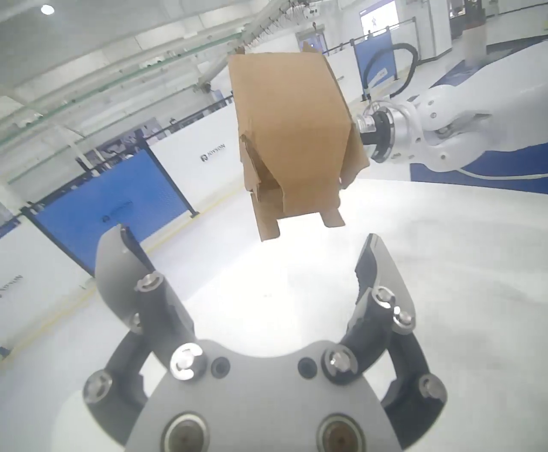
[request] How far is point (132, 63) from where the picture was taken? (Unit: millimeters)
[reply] About 4330 millimeters from the camera.
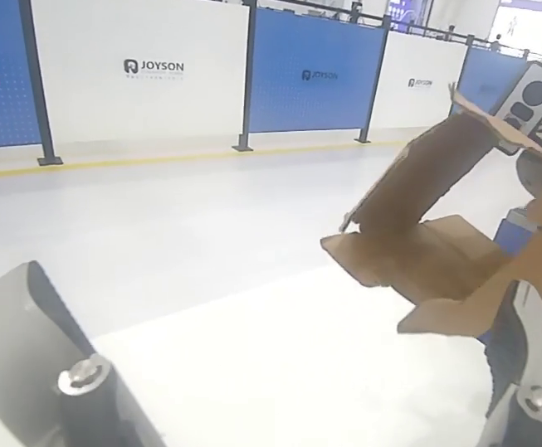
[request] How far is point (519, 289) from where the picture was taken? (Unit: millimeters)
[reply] About 109 millimeters from the camera.
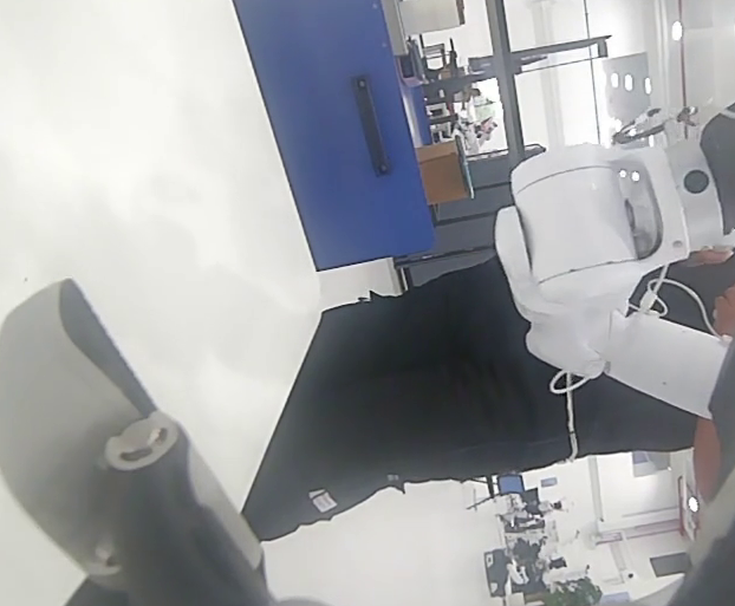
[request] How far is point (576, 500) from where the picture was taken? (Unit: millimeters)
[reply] About 6117 millimeters from the camera.
